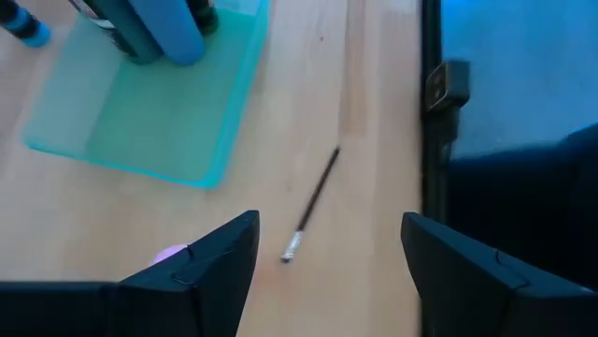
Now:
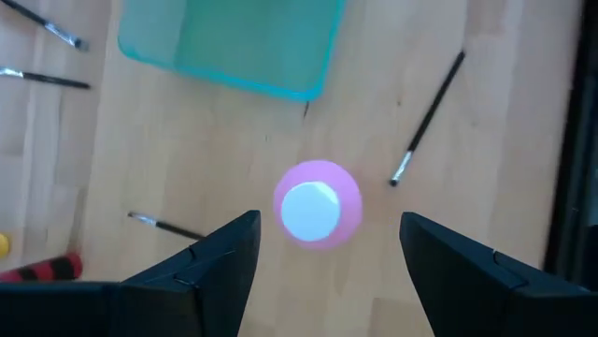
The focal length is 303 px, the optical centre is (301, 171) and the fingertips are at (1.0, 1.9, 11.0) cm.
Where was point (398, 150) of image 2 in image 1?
[288, 230]
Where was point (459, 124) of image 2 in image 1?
[338, 206]
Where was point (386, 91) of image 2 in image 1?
[277, 179]
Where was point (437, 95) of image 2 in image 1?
[319, 183]
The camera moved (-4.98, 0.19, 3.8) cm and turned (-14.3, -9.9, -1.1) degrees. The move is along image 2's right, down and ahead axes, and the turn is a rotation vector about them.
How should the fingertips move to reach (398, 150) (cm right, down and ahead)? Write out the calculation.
Same point in image 1: (288, 230)
Lens distortion: small
With the camera's turn undone = (288, 230) rotated by (14.3, 9.9, 1.1) degrees = (340, 154)
Shift in x = 340 - 398 = -58 px
Pixels from centre = 340 - 301 = 39 px
Depth = (focal length * move right - pixels from centre * move ahead) / shift = (303 * (-4.98) - 39 * 3.8) / (-58) = (-1508.94 - 148.2) / (-58) = -1657.14 / (-58) = 28.6 cm
Right of the camera = (x - centre x) * depth / focal length = (398 - 301) * 28.6 / 303 = 9.2 cm
Down from the camera = (y - centre y) * depth / focal length = (150 - 171) * 28.6 / 303 = -2.0 cm
From the fingertips = (right, down, depth) - fingertips = (9.2, -2.0, 28.6) - (1.0, 1.9, 11.0) = (8.2, -3.9, 17.6) cm
Is that point where the fingertips would close? no
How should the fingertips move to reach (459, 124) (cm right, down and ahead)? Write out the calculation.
Same point in image 1: (338, 206)
Lens distortion: small
With the camera's turn undone = (338, 206) rotated by (14.3, 9.9, 1.1) degrees = (393, 131)
Shift in x = 393 - 459 = -66 px
Pixels from centre = 393 - 301 = 92 px
Depth = (focal length * move right - pixels from centre * move ahead) / shift = (303 * (-4.98) - 92 * 3.8) / (-66) = (-1508.94 - 349.6) / (-66) = -1858.54 / (-66) = 28.2 cm
Right of the camera ≈ 14.8 cm
Down from the camera ≈ -4.5 cm
From the fingertips = (right, down, depth) - fingertips = (14.8, -4.5, 28.2) - (1.0, 1.9, 11.0) = (13.8, -6.4, 17.2) cm
Is that point where the fingertips would close? no
